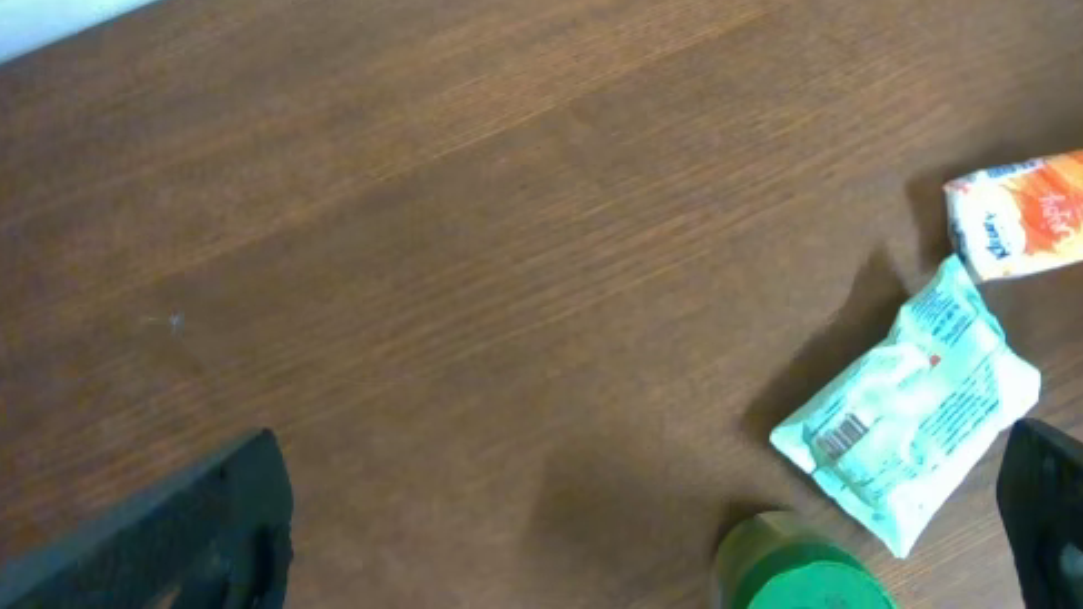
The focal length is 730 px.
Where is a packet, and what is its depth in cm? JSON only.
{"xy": [892, 432], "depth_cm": 34.0}
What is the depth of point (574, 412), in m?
0.365
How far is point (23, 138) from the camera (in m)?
0.383
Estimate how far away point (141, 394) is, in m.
0.361
